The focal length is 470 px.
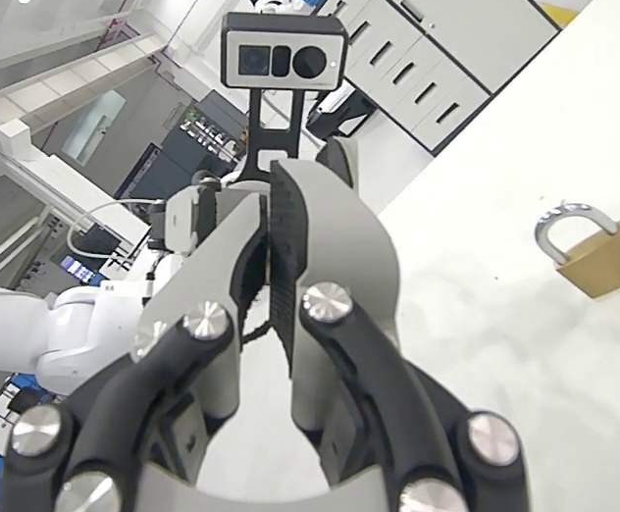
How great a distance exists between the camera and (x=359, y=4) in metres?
1.853

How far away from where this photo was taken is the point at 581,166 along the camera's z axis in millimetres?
373

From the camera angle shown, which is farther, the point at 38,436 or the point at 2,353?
the point at 2,353

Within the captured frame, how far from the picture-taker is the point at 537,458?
0.899 feet

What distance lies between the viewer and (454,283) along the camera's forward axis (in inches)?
16.65

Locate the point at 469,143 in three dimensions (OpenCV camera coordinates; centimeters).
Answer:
(18.4, -13.2, 54.9)

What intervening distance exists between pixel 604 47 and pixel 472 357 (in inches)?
12.02

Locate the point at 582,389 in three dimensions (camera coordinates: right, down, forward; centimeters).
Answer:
(14.3, 6.8, 27.5)

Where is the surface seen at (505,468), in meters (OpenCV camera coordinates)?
(0.029, 0.031, 0.078)

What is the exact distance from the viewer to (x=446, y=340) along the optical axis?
0.391 m

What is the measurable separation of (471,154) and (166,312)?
0.498 metres

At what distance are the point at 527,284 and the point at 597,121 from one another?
149 millimetres

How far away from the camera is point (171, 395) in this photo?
7.9 centimetres

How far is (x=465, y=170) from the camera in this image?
20.53 inches

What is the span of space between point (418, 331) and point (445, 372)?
0.061m

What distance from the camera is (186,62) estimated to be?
554.6 centimetres

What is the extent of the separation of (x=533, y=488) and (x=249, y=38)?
26.8 centimetres

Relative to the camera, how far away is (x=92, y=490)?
0.064 meters
